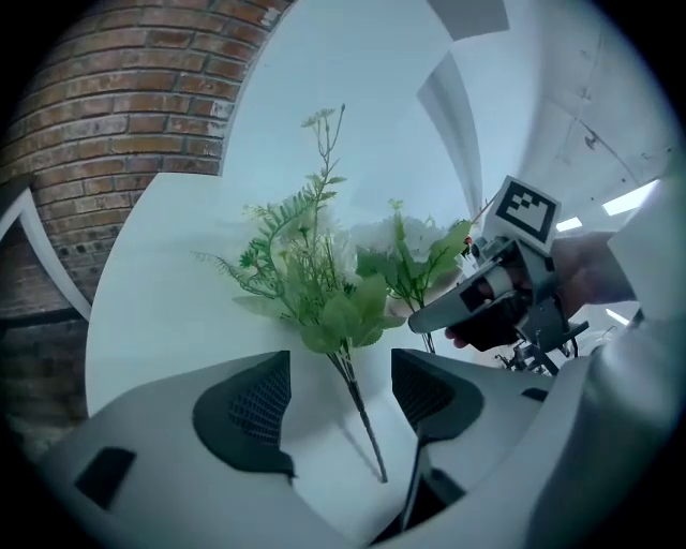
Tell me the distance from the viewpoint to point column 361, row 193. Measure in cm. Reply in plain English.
I'd estimate 56.9cm.
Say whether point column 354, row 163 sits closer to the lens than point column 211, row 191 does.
No.
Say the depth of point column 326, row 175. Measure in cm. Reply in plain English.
Point column 326, row 175 sits about 42.1cm away.
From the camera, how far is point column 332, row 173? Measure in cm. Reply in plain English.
44.0cm, roughly.
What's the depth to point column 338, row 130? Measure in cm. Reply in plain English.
It's roughly 33.8cm from the lens.
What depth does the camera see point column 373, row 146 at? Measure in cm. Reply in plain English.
It's roughly 42.7cm from the lens.
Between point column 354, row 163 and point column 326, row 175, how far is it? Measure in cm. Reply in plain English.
Roughly 10.8cm in a straight line.
